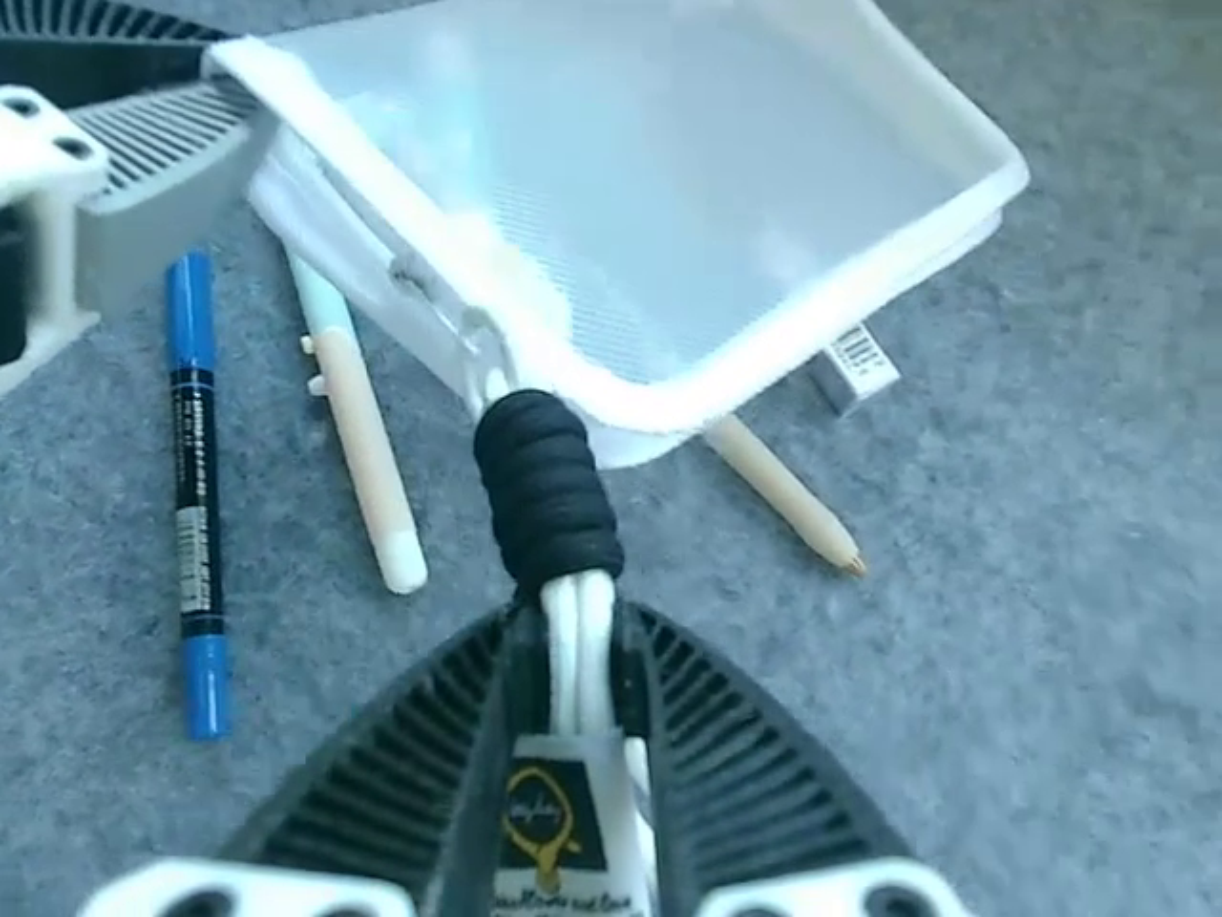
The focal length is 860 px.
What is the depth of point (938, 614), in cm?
24.4
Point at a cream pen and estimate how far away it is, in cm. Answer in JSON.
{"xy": [363, 442], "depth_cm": 23.8}
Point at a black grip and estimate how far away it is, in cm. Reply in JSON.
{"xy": [547, 495], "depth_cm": 12.6}
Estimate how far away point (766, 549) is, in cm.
24.6
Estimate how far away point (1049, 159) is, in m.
0.30
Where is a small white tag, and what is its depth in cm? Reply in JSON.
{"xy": [848, 360], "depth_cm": 25.2}
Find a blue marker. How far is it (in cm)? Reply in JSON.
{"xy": [193, 499], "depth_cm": 22.8}
